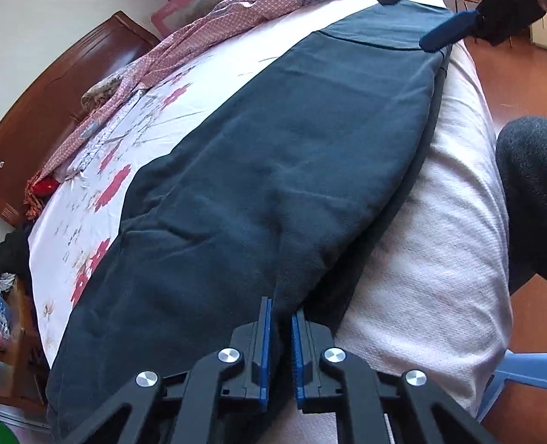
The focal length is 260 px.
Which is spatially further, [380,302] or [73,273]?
[73,273]

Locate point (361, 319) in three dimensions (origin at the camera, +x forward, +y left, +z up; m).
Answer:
(0.135, -0.049, -0.054)

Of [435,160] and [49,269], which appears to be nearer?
[435,160]

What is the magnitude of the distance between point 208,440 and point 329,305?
0.107m

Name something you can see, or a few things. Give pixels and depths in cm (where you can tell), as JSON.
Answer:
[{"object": "checked quilt", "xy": [243, 9]}, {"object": "pale pink cover", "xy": [441, 254], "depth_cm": 13.2}, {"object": "floral white sheet", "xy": [115, 159], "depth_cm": 60.3}]

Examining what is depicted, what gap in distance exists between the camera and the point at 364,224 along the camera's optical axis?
0.151 metres

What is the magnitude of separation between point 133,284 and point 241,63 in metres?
0.515

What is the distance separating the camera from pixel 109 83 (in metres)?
1.177

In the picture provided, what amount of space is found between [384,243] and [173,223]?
0.171 metres

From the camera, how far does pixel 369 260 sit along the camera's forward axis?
152mm

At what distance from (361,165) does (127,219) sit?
0.786 feet

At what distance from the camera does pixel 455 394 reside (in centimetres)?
8.5

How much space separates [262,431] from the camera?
0.380 feet

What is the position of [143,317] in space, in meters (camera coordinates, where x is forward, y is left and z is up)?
(0.175, 0.099, -0.070)

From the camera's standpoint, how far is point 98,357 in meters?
0.168

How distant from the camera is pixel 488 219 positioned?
0.127 metres

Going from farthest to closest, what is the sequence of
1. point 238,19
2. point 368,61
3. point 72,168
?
point 72,168 > point 238,19 > point 368,61

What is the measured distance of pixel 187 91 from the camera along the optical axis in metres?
0.591
